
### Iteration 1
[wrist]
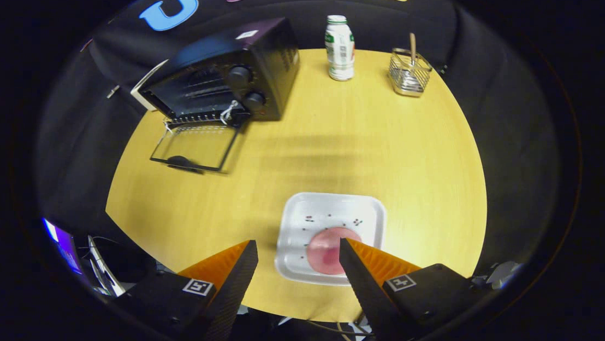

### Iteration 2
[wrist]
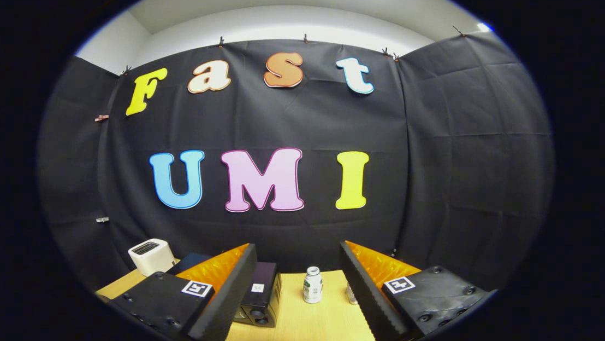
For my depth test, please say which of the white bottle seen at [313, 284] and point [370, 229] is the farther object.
Point [370, 229] sits farther back.
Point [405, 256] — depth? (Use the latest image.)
Looks like 788 mm.
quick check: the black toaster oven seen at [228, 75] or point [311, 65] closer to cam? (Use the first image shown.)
Pretty sure it's the black toaster oven seen at [228, 75].
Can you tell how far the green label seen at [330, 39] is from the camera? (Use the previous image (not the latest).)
Approximately 265 mm.
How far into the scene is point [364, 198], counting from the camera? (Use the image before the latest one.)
260 mm.
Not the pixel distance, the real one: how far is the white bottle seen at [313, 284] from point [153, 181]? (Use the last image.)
roughly 867 mm
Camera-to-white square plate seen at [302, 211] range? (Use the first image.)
Maybe 274 mm.
